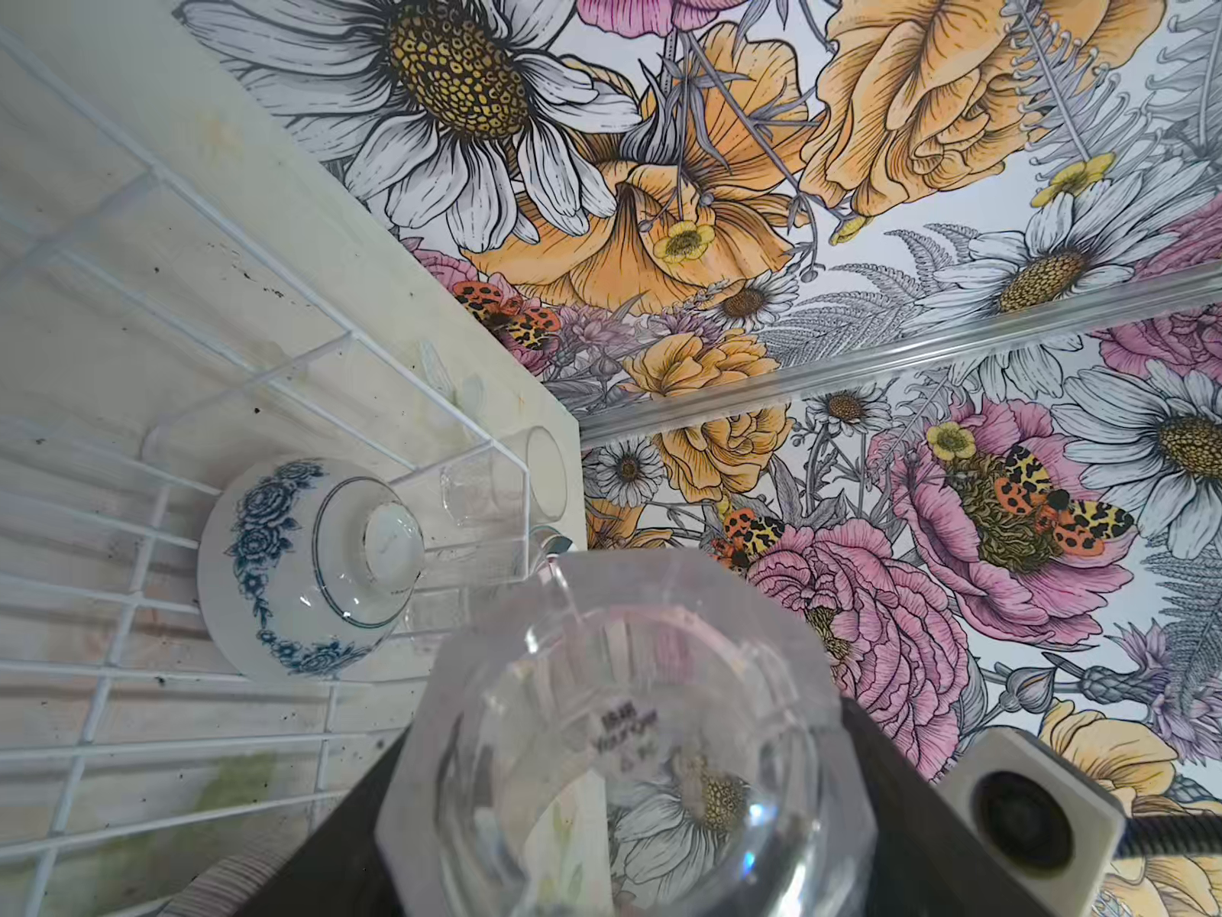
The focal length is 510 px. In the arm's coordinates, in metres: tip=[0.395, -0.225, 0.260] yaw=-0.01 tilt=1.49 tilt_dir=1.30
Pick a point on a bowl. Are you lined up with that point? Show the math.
Bowl: pixel (310, 558)
Spot straight below the gripper: left of the picture
Offset right in the picture ≈ 0.047 m
Offset up in the picture ≈ 0.109 m
Picture right, in the arm's axes = (cos(yaw), sin(yaw)) = (cos(-0.01), sin(-0.01)) = (1.000, -0.010)
Picture up, in the arm's axes = (-sin(yaw), cos(yaw)) = (0.010, 1.000)
Move = offset right × picture right + offset up × picture up = 0.047 × (1.000, -0.010) + 0.109 × (0.010, 1.000) = (0.048, 0.109) m
New position = tip + move = (0.395, -0.225) + (0.048, 0.109) = (0.443, -0.116) m
Length of the move = √(0.048² + 0.109²) = 0.119 m
Lined up (within 0.02 m)? 0.119 ≥ 0.02, so no
